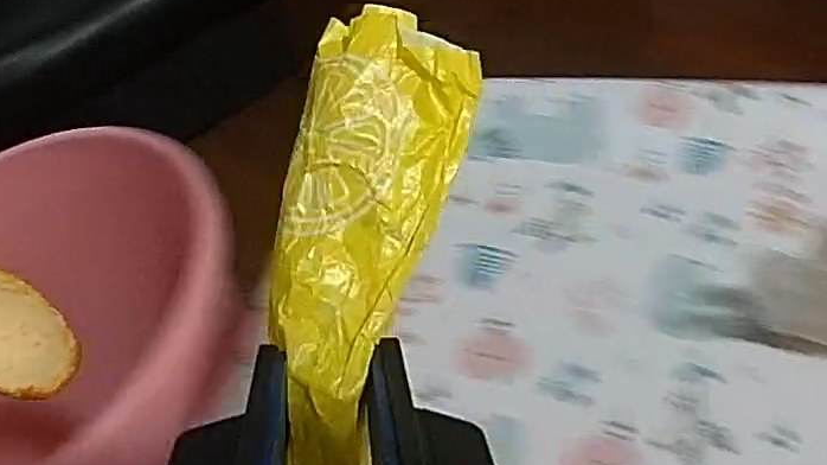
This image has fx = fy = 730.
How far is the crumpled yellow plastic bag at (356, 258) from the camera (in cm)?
12.4
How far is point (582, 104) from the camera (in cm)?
32.4
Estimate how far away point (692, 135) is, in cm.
29.5
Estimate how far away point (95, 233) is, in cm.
38.8
